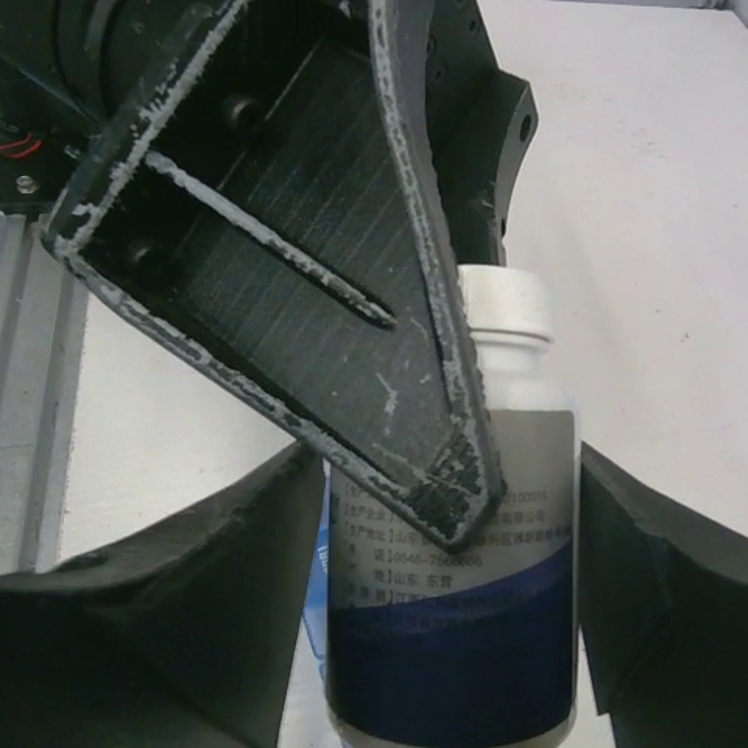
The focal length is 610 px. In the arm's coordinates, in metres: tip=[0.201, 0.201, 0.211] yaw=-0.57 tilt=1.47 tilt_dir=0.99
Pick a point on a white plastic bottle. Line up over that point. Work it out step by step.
White plastic bottle: pixel (452, 647)
Where the gripper would land: (440, 450)
Gap right in the image ~ -0.001 m
Gap up in the image ~ -0.050 m
Image right, in the arm's axes = (cos(yaw), sin(yaw)) = (cos(-0.57), sin(-0.57)) = (0.842, -0.540)
Image up, in the arm's axes = (-sin(yaw), cos(yaw)) = (0.540, 0.842)
Move = gap right * image right + gap up * image up = -0.001 * (0.842, -0.540) + (-0.050) * (0.540, 0.842) = (-0.028, -0.042) m
Target = tip + move = (0.201, 0.201) + (-0.028, -0.042) = (0.173, 0.159) m
Distance to move = sqrt((-0.028)**2 + (-0.042)**2) = 0.050 m
Lined up before moving (within 0.02 m)? 0.050 >= 0.02, so no
